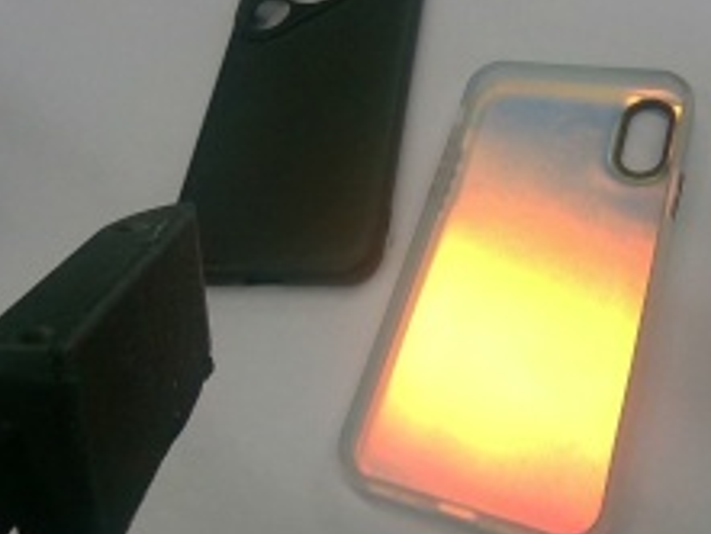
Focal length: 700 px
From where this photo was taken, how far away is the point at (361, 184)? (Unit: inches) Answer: 9.0 inches.
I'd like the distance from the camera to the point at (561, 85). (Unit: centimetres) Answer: 23.4 centimetres.
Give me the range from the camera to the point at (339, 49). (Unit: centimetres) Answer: 26.0 centimetres.
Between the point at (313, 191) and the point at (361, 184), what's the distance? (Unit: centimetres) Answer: 1.7 centimetres.
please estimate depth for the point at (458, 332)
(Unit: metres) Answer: 0.204 metres.
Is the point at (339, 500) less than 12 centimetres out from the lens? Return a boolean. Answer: False
